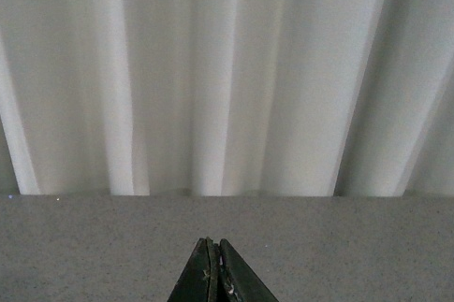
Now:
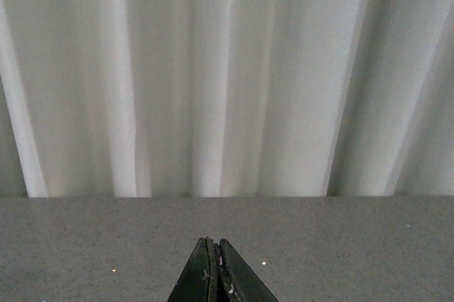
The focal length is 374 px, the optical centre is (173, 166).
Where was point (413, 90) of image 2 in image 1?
[430, 87]
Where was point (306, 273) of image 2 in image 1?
[312, 282]
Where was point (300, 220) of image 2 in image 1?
[306, 222]
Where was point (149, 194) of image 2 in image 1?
[147, 192]
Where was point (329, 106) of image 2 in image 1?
[340, 102]
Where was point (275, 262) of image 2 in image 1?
[280, 269]
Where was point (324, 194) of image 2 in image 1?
[331, 194]
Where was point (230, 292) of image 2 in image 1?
on the gripper
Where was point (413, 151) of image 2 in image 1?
[426, 150]
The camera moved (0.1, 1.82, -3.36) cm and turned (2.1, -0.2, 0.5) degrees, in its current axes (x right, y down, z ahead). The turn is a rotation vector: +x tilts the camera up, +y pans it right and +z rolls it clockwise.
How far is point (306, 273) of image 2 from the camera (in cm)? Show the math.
Match in image 1: (312, 282)
Lens distortion: small
Without the rotation = (312, 282) rotated by (-2.1, 0.2, -0.5) degrees = (316, 296)
Parallax in y = 296 - 273 = 23 px
Pixels from centre = 296 - 166 = 130 px
Depth = (focal length · move down - pixels from centre · move ahead) / parallax = (374 · 1.82 - 130 · (-3.36)) / 23 = (680.68 - (-436.8)) / 23 = 1117.48 / 23 = 48.6 cm
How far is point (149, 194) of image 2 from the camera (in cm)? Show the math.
Match in image 1: (147, 192)
Lens distortion: small
Without the rotation = (147, 192) rotated by (-2.1, 0.2, -0.5) degrees = (149, 206)
Parallax in y = 206 - 194 = 12 px
Pixels from centre = 206 - 166 = 40 px
Depth = (focal length · move down - pixels from centre · move ahead) / parallax = (374 · 1.82 - 40 · (-3.36)) / 12 = (680.68 - (-134.4)) / 12 = 815.08 / 12 = 67.9 cm
